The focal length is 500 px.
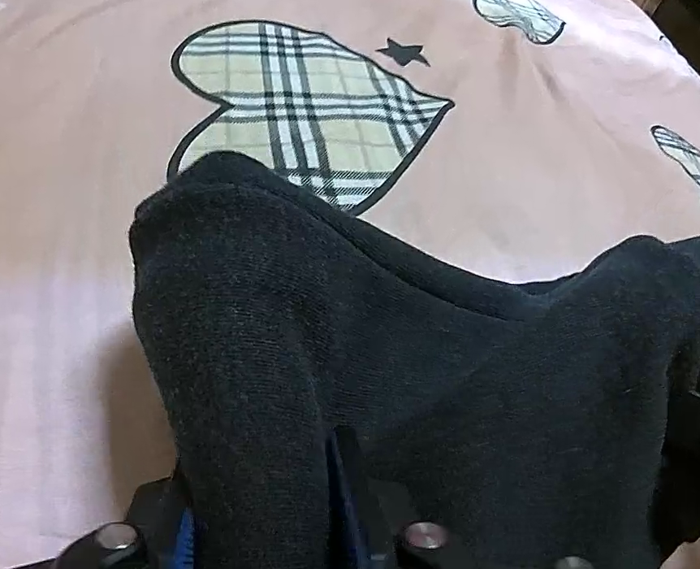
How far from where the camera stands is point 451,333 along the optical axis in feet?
0.46

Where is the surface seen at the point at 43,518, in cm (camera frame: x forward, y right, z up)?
(12.9, -9.9, -7.7)

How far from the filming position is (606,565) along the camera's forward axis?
12.2 centimetres

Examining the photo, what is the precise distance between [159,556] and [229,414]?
3.6 cm

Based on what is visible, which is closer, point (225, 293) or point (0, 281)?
point (225, 293)

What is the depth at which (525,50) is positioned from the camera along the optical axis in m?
0.44

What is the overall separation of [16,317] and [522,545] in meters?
0.19

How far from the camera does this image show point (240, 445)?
0.10 metres

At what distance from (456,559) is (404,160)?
24.2cm

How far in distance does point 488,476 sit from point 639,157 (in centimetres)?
41.1

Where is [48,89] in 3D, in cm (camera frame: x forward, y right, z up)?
(23.6, -16.9, 11.7)

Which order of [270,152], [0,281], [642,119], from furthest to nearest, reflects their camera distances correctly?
[642,119]
[270,152]
[0,281]

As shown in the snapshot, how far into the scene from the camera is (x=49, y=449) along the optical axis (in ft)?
0.47

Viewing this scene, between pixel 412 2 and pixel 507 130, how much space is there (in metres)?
0.19

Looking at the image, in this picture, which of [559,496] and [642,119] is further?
[642,119]

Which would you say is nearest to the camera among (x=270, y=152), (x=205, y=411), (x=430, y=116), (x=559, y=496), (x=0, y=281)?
(x=205, y=411)

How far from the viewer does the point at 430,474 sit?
11.7 cm

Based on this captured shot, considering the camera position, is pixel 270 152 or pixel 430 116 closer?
pixel 270 152

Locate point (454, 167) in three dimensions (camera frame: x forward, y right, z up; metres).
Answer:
(0.292, 0.064, 0.070)

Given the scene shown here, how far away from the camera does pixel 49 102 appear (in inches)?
9.09

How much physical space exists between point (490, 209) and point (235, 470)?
0.23 meters

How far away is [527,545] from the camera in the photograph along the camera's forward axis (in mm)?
115

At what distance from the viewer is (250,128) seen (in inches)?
10.25
